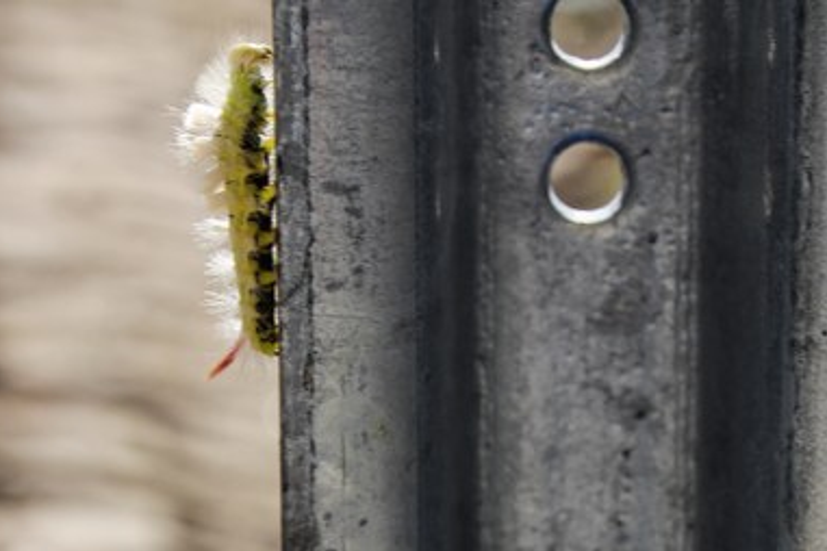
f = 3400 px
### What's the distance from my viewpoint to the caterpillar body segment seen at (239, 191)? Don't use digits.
Forty-three centimetres

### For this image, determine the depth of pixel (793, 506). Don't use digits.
Forty centimetres

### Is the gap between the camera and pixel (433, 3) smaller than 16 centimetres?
No

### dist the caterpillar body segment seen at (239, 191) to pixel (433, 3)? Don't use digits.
Five centimetres

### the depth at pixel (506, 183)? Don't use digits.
Forty centimetres

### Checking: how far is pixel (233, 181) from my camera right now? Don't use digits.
Forty-three centimetres

